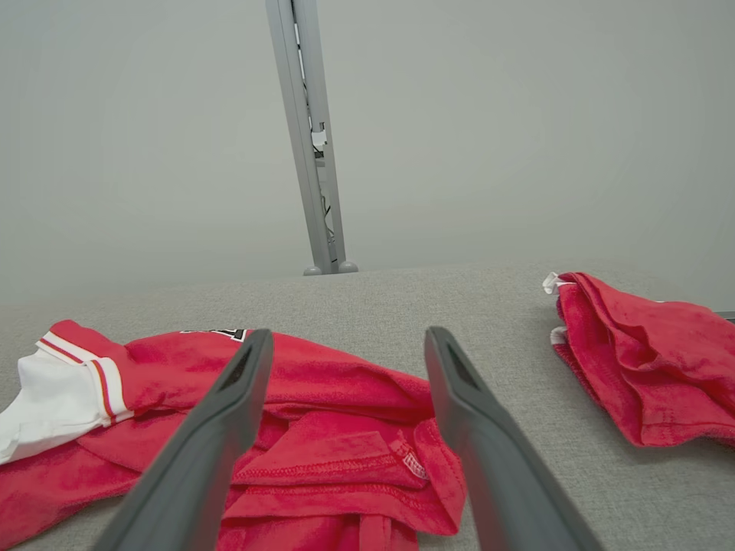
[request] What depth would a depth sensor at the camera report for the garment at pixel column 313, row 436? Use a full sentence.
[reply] In camera coordinates, the garment at pixel column 313, row 436 has a depth of 20cm.
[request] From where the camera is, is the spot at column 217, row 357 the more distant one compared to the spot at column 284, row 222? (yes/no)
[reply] no
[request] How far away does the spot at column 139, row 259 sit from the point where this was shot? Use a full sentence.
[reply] In camera coordinates, the spot at column 139, row 259 has a depth of 75cm.
